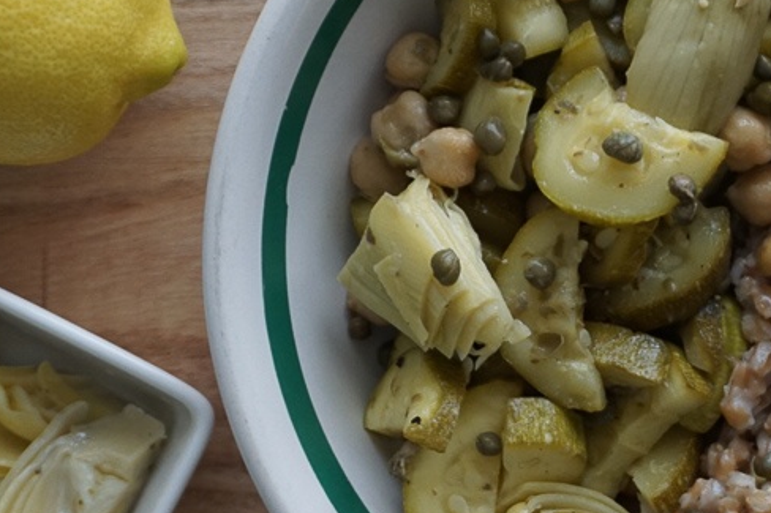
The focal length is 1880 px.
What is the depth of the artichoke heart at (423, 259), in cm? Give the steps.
Endpoints: (382, 195), (475, 366)
Real size ≈ 3.6 cm
Size in pixels = √((475 - 382)² + (366 - 195)²) = 195 px
Distance from the camera = focal length · real size / size in pixels = 1880 · 3.6 / 195 = 34.7 cm
